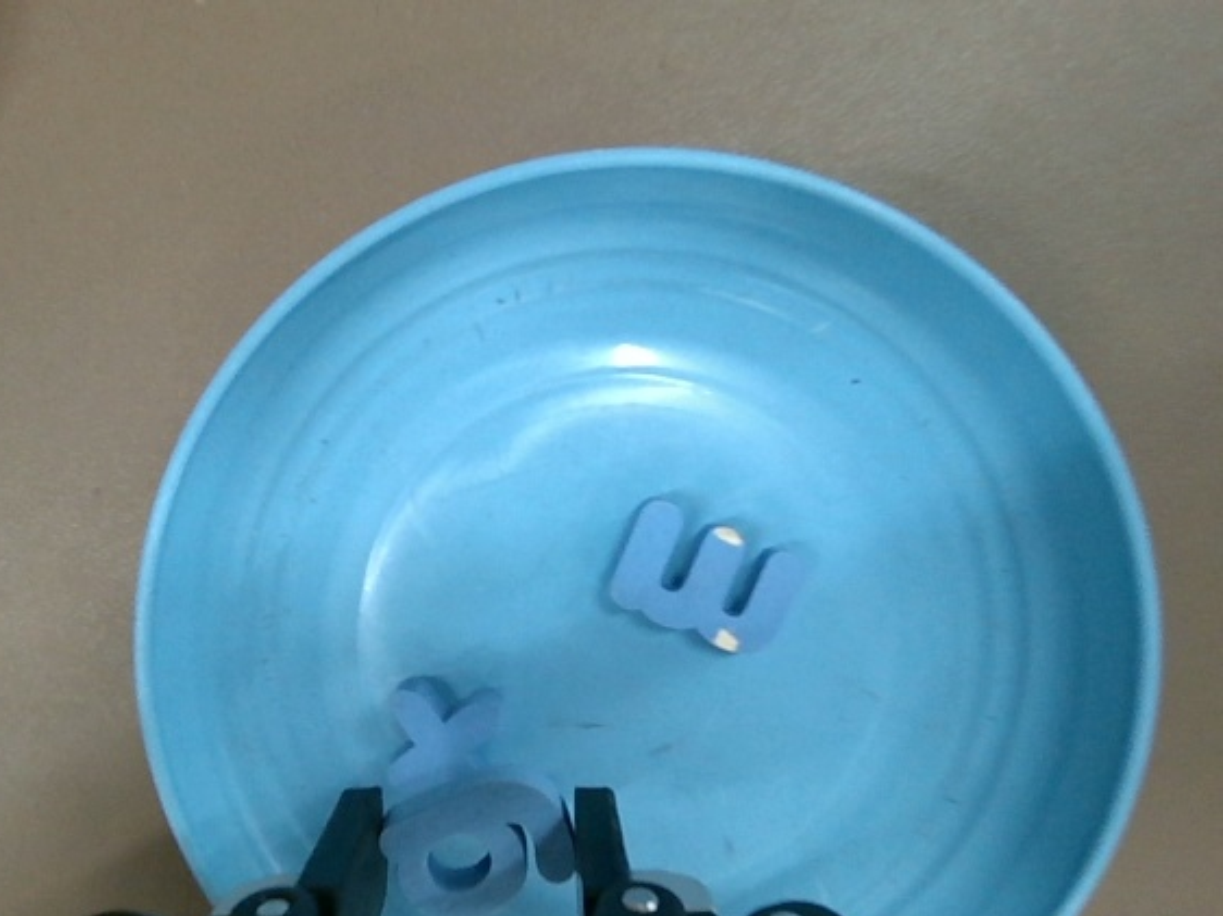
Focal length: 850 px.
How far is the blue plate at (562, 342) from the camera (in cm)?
16.0
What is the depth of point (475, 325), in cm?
17.3
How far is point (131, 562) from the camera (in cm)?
19.1
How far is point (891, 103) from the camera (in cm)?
17.3
